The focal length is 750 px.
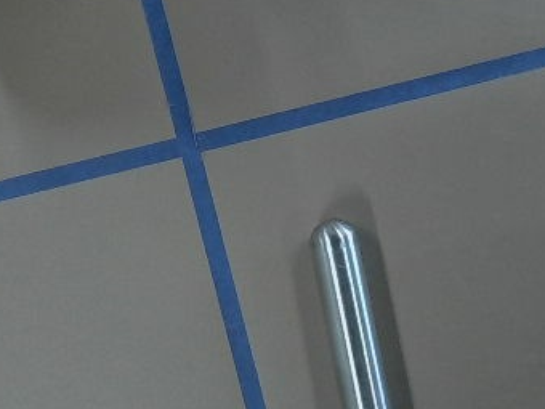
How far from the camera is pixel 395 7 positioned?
14.36 inches

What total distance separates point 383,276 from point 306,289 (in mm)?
39

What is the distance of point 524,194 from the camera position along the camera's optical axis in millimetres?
368

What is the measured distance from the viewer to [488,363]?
373 mm

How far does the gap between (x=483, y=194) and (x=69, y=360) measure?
222 millimetres

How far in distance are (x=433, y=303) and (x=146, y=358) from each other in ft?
0.479

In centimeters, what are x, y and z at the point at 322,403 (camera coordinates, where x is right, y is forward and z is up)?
(2.5, 37.4, -10.0)

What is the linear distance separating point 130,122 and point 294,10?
97 mm

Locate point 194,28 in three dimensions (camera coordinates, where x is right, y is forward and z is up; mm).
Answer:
(-38, 366, 86)

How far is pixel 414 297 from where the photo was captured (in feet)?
1.219

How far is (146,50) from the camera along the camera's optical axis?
1.204 ft

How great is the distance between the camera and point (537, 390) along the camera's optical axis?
1.223 feet

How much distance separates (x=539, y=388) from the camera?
37.3cm

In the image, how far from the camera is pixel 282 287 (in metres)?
0.372

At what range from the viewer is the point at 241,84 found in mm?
367

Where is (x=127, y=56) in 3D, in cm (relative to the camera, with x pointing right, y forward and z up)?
(-7.0, 36.7, 7.2)

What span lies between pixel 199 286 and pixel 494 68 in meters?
0.182

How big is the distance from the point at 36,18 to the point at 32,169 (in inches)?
2.86
